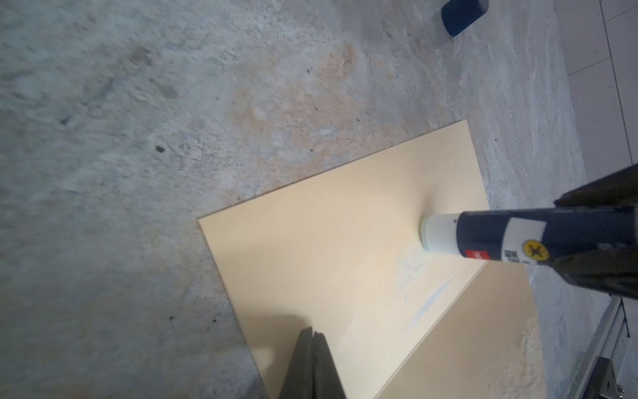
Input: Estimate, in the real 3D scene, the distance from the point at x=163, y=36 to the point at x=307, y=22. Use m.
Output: 0.071 meters
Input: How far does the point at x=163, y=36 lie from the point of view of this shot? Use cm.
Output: 8.3 centimeters
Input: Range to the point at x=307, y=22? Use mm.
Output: 117 millimeters
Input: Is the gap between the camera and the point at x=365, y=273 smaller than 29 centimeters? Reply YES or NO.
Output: YES
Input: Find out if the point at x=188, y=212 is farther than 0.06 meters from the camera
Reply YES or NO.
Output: YES
